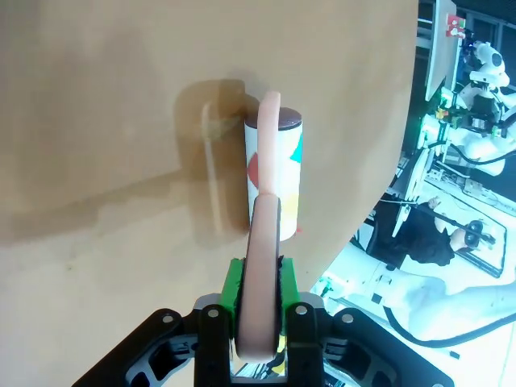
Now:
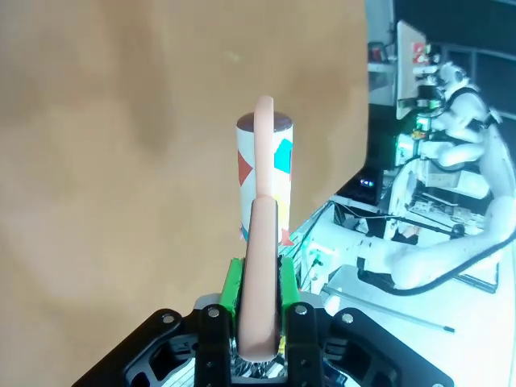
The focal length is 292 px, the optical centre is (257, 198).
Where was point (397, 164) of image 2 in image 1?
[420, 147]
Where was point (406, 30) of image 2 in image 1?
[443, 1]
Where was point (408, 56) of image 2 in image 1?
[442, 29]
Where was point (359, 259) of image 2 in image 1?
[375, 295]
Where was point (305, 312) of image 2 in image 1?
on the gripper
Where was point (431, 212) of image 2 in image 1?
[443, 181]
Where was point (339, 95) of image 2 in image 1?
[382, 115]
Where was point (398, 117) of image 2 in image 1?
[427, 98]
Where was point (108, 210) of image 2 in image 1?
out of view
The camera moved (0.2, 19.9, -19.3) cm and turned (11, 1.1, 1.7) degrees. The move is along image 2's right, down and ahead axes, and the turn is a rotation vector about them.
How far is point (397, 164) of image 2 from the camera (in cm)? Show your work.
In image 1: (420, 147)
Lens distortion: too large to triangulate
Depth by eye ≈ 178.2 cm
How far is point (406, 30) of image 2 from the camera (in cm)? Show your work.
In image 1: (443, 1)
Lens distortion: too large to triangulate
Depth by eye ≈ 143.9 cm
